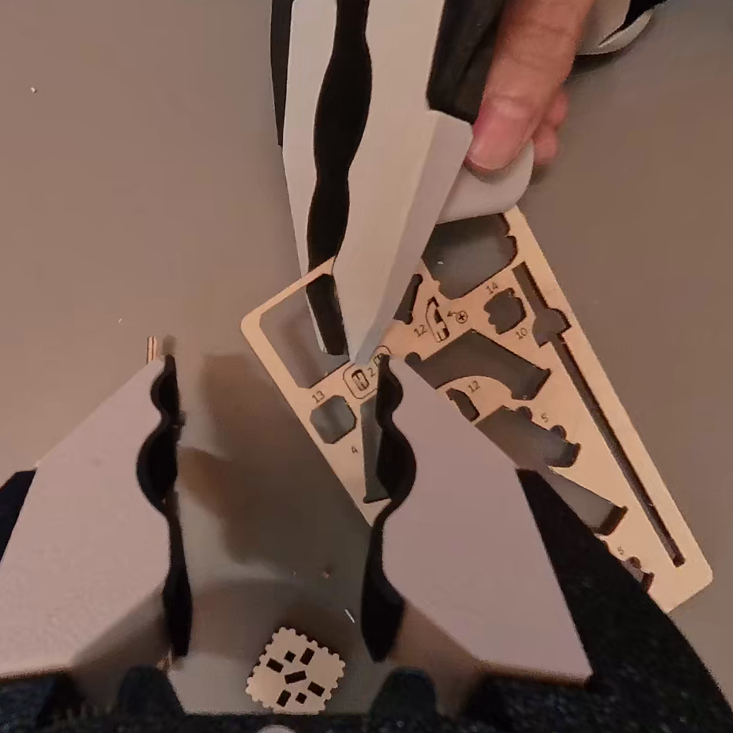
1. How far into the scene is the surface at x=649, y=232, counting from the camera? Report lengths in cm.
20.7
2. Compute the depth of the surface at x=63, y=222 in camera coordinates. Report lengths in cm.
16.6
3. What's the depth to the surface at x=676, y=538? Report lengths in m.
0.185
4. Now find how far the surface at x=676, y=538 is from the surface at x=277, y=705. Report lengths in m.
0.146
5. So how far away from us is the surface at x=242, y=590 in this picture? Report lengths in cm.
16.4
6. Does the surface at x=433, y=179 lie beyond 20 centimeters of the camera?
No.
